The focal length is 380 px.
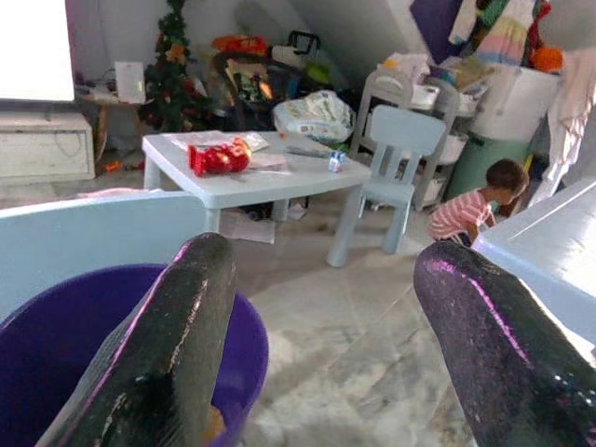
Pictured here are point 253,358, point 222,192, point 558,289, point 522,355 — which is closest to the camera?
point 522,355

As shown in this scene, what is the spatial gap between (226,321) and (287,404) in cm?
106.0

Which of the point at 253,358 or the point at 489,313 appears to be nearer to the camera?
the point at 489,313

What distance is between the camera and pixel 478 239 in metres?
0.446

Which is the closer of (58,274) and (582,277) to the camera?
(582,277)

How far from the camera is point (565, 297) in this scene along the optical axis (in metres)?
0.384

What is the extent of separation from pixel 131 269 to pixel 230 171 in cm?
70.2

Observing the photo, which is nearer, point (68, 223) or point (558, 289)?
point (558, 289)

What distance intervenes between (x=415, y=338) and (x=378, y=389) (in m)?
0.300

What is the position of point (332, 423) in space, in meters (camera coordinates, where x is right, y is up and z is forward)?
(0.083, -0.548, 1.014)

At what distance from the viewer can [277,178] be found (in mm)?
1243

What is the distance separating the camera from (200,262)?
0.263 ft

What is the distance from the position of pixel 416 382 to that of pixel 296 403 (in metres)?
0.404

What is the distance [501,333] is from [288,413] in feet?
3.529

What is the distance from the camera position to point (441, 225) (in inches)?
71.27

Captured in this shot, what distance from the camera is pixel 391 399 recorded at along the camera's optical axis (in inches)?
43.92

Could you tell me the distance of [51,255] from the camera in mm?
537

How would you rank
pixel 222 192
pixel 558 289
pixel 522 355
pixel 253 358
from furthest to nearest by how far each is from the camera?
pixel 222 192
pixel 253 358
pixel 558 289
pixel 522 355

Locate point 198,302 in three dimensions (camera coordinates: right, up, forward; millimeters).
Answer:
(-19, -15, 68)

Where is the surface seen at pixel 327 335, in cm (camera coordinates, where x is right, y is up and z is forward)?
(8.7, -39.6, 129.6)

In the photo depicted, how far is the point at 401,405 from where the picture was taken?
1.103 metres

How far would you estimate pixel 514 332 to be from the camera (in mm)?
64

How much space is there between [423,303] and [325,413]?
3.485 ft
